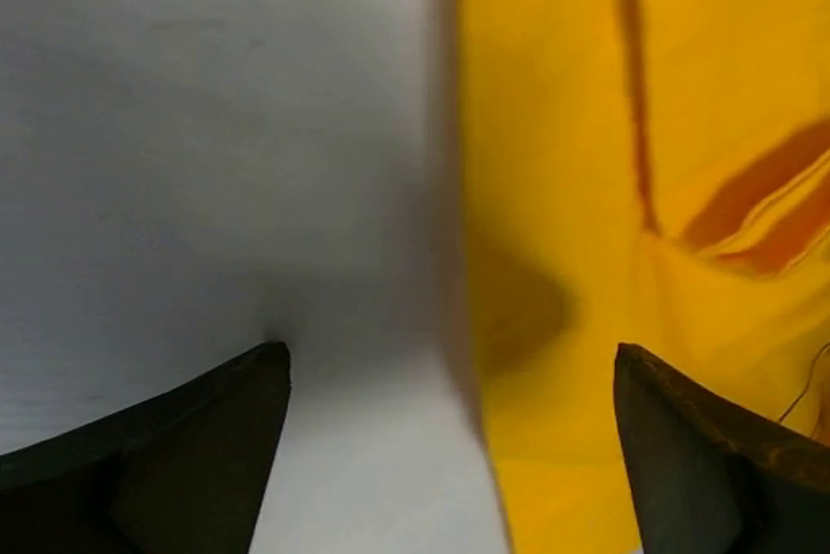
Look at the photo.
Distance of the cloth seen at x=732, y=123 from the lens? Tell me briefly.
About 15.7 centimeters from the camera.
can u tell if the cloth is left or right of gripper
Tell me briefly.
Confirmed: right.
